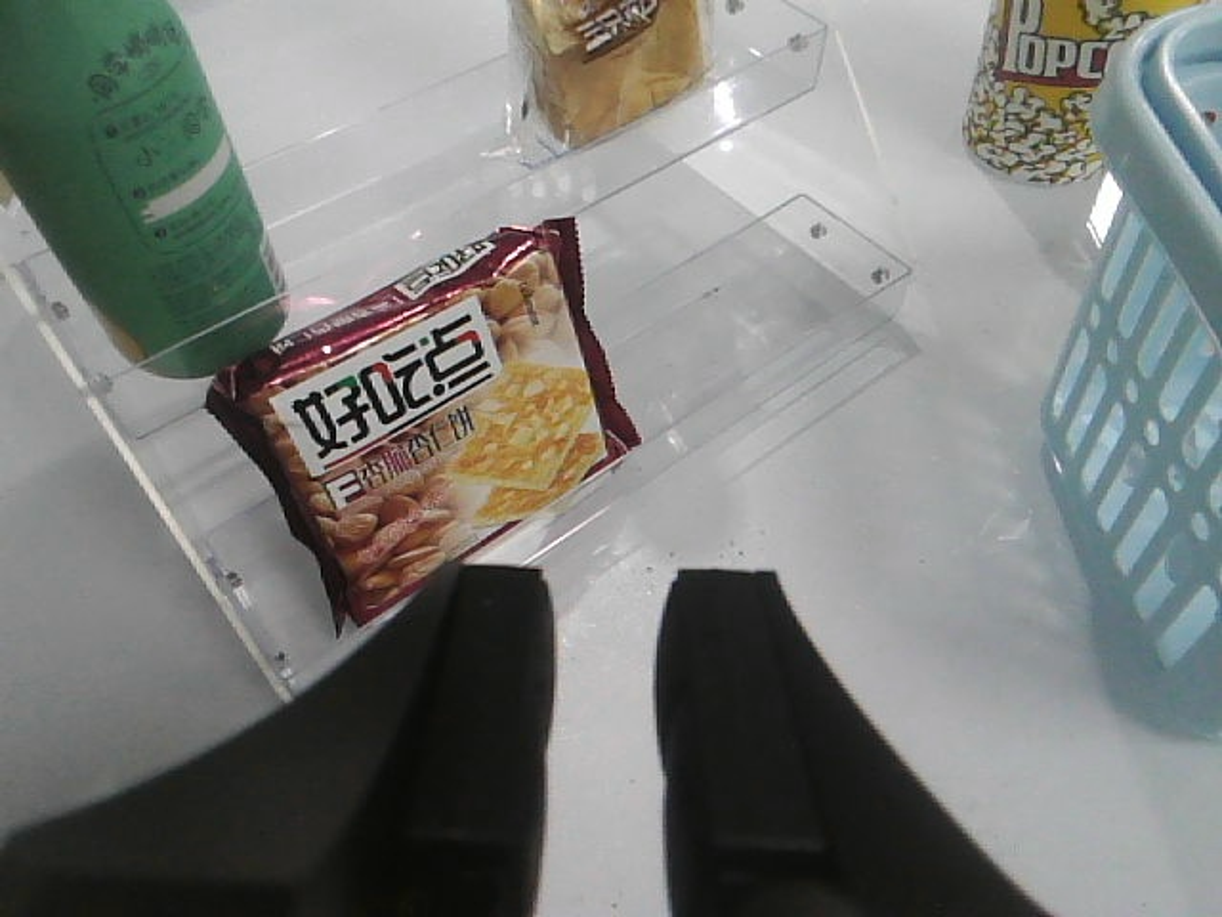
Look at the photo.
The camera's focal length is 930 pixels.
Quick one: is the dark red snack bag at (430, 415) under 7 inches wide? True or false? True.
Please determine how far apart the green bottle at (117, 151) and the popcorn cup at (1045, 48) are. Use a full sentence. The distance of the green bottle at (117, 151) from the popcorn cup at (1045, 48) is about 17 inches.
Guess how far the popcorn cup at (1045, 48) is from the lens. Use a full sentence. Judging by eye, the popcorn cup at (1045, 48) is 19 inches from the camera.
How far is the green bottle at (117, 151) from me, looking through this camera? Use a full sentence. The estimated depth of the green bottle at (117, 151) from the camera is 11 inches.
